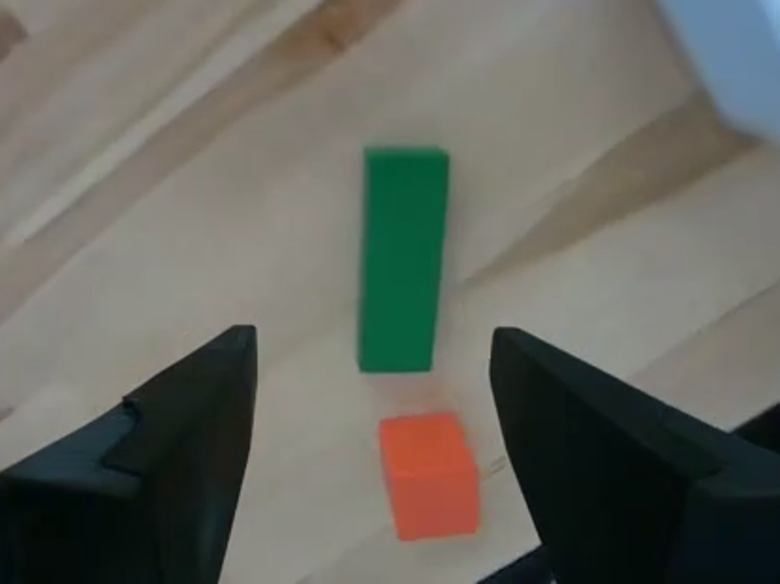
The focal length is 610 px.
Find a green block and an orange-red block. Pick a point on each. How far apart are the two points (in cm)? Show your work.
Green block: pixel (403, 260), depth ≈ 19.9 cm
Orange-red block: pixel (429, 470), depth ≈ 20.7 cm
Offset across the image ≈ 7.2 cm
Depth offset = 20.7 - 19.9 = 0.8 cm
Distance = √(offset across the image² + depth offset²) = √(7.2² + 0.8²) = 7.2 cm
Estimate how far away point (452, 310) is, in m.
0.22
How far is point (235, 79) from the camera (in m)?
0.18
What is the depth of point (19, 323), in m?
0.21
